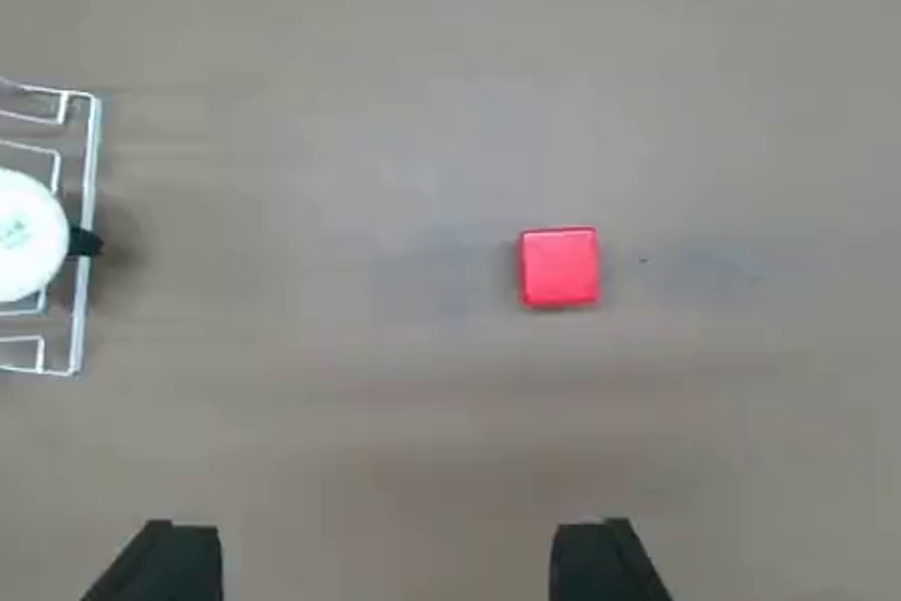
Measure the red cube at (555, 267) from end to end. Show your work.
True size ≈ 5.2 cm
Opposite edges: (521, 267), (600, 267)
Size in pixels = 600 - 521 = 79 px
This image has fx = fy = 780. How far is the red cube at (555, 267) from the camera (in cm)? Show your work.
Distance = focal length × true size / size in pixels = 780 × 5.2 / 79 = 51.3 cm
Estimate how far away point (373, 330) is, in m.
0.623
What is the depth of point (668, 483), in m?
0.621
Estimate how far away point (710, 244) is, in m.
0.611
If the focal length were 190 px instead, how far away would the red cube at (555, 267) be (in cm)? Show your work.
Distance = focal length × true size / size in pixels = 190 × 5.2 / 79 = 12.5 cm
